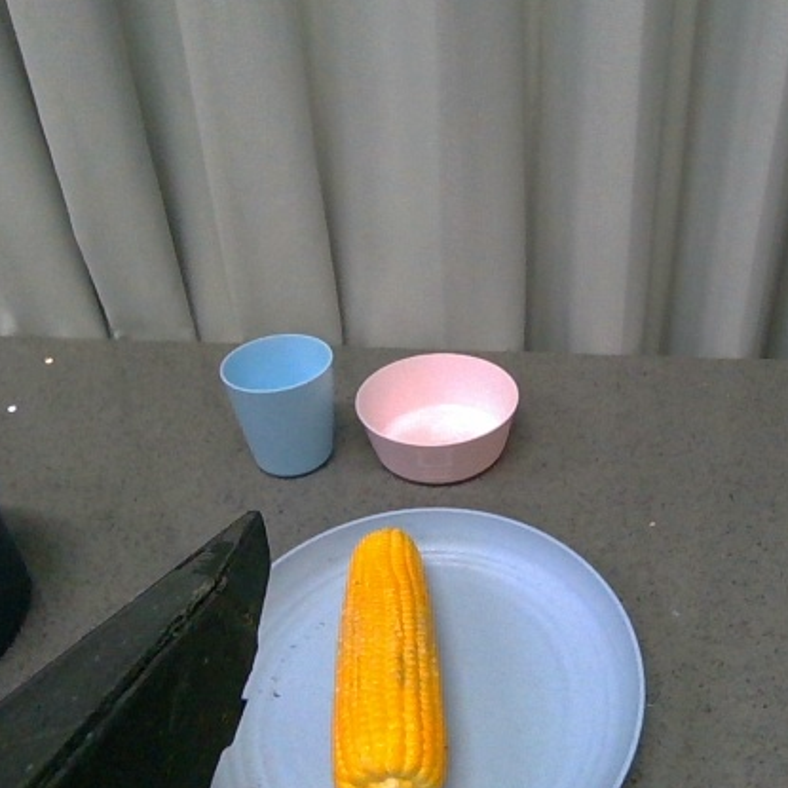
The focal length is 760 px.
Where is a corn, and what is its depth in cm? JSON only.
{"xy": [390, 726], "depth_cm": 32.7}
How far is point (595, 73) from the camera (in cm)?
58.6
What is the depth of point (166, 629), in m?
0.075
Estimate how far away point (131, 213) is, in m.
0.653
